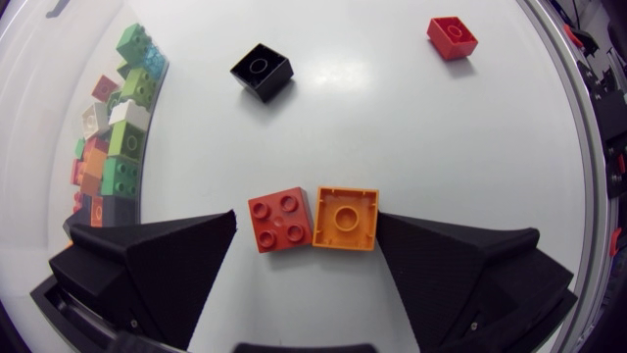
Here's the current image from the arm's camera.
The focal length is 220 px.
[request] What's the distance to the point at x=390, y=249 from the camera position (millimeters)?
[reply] It's about 97 mm away.
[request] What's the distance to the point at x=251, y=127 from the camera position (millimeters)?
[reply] It's about 156 mm away.
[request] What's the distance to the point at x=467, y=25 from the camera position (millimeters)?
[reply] It's about 148 mm away.
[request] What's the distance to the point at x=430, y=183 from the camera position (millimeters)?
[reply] It's about 124 mm away.
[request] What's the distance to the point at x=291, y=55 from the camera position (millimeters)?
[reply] It's about 166 mm away.
